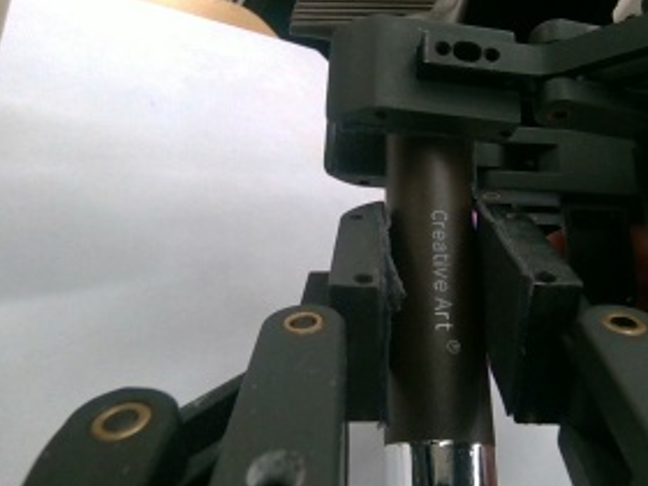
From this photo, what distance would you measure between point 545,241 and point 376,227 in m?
0.031

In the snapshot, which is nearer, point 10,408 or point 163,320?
point 10,408

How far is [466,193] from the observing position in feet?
0.325

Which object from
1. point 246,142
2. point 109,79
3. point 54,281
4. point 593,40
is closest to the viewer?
point 593,40

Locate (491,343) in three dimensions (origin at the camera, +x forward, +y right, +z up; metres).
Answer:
(0.086, 0.030, -0.018)

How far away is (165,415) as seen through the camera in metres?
0.061

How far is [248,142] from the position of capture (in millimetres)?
298

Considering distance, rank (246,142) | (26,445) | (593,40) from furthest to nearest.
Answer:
(246,142), (26,445), (593,40)

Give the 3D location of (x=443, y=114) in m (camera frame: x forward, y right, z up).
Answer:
(0.088, 0.021, 0.023)

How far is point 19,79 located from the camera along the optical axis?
0.229 m

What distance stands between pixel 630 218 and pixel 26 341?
17.6cm

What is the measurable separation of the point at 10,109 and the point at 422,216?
19.1 centimetres

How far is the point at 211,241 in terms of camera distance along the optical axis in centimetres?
22.0

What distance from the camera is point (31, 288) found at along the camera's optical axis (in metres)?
0.162

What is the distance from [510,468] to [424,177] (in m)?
0.177

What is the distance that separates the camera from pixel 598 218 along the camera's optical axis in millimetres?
138

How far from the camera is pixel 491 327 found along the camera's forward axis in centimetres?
8.6

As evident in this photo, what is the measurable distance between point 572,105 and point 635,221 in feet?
0.203

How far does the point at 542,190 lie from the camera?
0.139m

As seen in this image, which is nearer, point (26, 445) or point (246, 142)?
point (26, 445)

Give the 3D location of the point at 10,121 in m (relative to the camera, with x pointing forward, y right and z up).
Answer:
(0.209, -0.121, 0.047)

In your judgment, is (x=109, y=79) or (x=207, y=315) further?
(x=109, y=79)

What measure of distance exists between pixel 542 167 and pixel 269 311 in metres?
0.121
